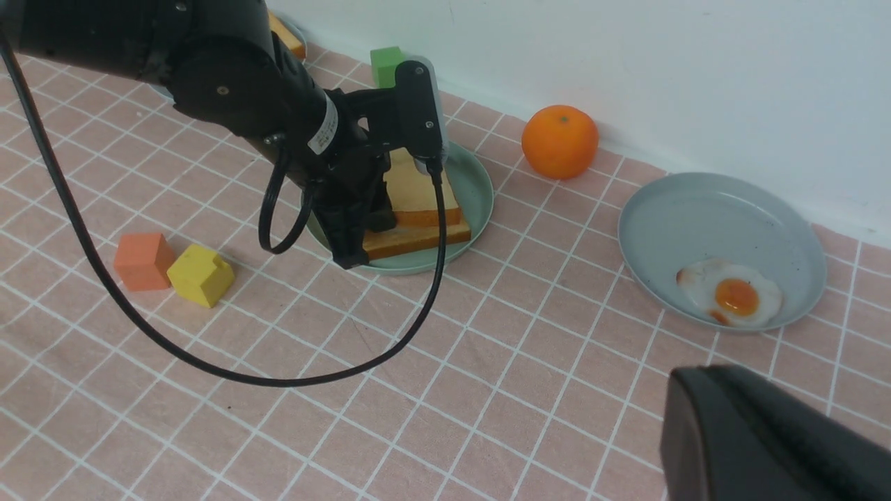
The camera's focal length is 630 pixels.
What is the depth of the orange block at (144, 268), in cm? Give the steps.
True span: about 5.1 cm
Edges: (144, 233), (144, 290)
Span in the image = 290 - 233 = 57 px
Depth = focal length * true span / span in the image = 630 * 5.1 / 57 = 56.4 cm
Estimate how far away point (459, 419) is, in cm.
49.7
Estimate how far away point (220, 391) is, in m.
0.508
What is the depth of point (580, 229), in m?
0.624
